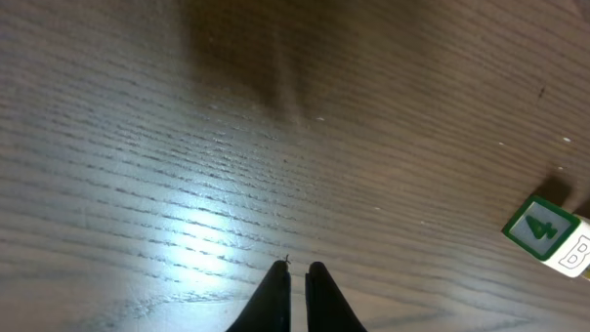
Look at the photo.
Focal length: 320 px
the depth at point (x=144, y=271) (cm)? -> Around 15.0 centimeters.
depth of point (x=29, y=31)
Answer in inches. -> Roughly 4.2 inches.
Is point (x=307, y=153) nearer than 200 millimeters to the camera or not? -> yes
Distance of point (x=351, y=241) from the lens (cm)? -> It's about 16.9 centimeters away.
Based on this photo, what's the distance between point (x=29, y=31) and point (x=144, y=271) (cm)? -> ~10.6 centimeters
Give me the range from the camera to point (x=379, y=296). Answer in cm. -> I'd estimate 19.0 centimeters.
